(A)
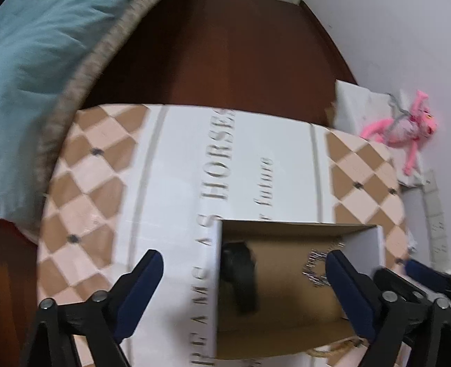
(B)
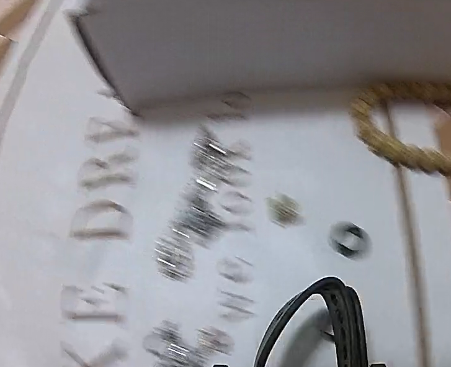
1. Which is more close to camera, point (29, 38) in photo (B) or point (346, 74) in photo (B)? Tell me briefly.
Point (346, 74) in photo (B) is closer to the camera.
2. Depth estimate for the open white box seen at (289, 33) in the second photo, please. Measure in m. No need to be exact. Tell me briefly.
0.15 meters.
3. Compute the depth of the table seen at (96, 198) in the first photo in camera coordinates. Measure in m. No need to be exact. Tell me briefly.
Maybe 0.23 meters.
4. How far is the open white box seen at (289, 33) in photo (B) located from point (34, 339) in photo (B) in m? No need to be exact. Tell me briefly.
That's roughly 0.17 meters.
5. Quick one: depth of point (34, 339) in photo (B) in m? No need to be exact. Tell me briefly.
I'd say 0.15 meters.
